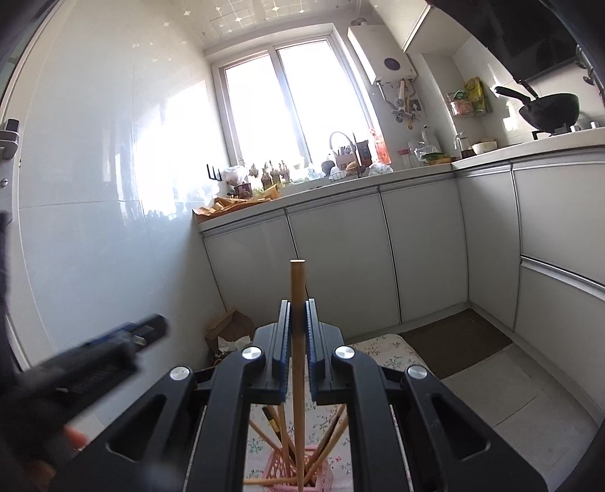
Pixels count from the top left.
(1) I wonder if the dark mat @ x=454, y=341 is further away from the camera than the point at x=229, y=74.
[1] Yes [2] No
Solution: [2] No
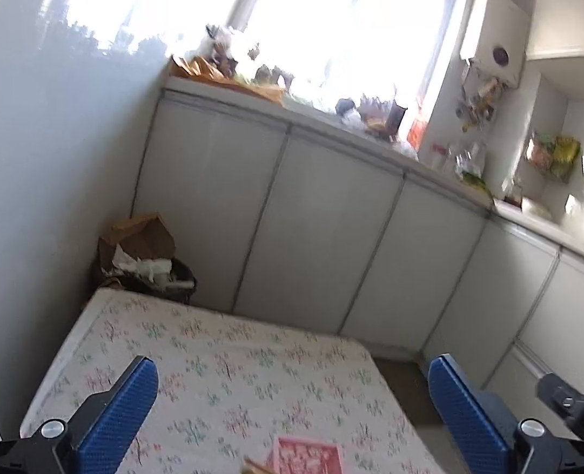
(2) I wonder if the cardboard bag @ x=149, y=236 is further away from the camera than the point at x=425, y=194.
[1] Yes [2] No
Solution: [2] No
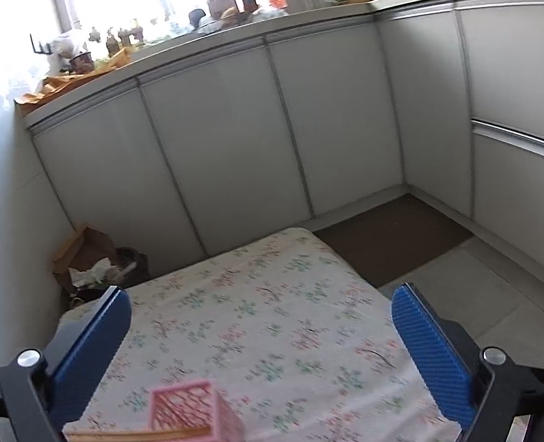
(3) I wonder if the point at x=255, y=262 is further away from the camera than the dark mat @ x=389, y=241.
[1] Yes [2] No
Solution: [2] No
